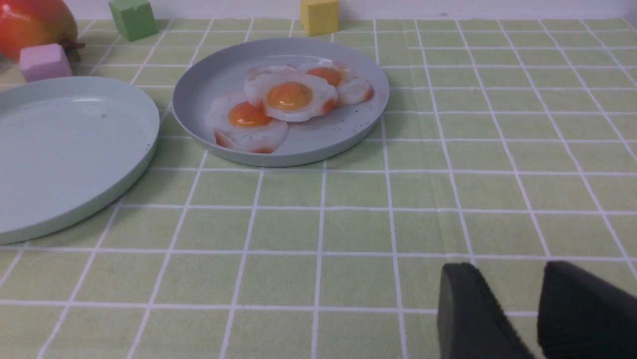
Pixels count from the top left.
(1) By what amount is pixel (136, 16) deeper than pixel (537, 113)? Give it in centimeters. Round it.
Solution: ~10 centimeters
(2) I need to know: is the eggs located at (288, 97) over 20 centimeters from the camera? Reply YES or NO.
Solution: YES
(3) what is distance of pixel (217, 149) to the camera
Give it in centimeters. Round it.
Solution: ~34 centimeters
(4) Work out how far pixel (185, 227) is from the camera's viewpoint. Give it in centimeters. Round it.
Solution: ~30 centimeters
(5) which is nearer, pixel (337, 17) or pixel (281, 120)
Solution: Pixel (281, 120)
